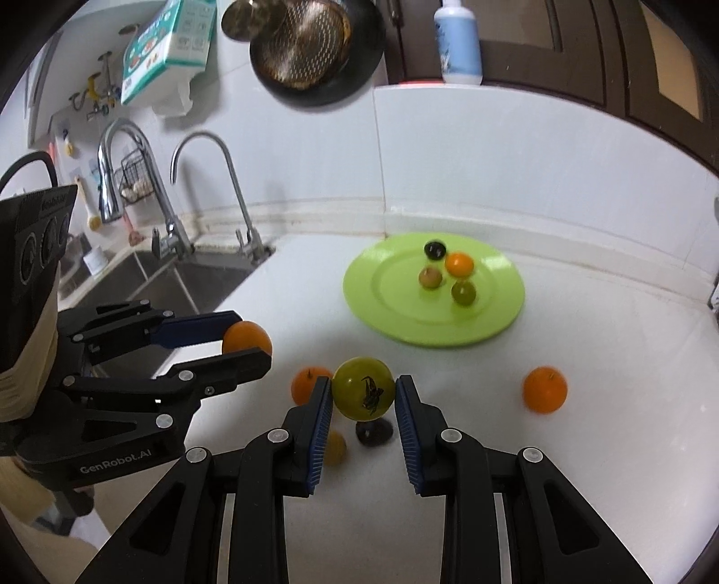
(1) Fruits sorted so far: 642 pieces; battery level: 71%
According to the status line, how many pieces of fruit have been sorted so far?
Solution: So far, 642 pieces of fruit have been sorted.
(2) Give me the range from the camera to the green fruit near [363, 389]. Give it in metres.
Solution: 0.107
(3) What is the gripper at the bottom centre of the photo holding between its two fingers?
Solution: A round green fruit
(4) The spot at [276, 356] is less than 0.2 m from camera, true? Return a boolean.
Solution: false
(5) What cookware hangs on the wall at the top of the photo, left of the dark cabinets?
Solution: A frying pan
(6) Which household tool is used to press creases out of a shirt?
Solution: An iron
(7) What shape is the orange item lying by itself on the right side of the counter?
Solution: It is round, like a ball.
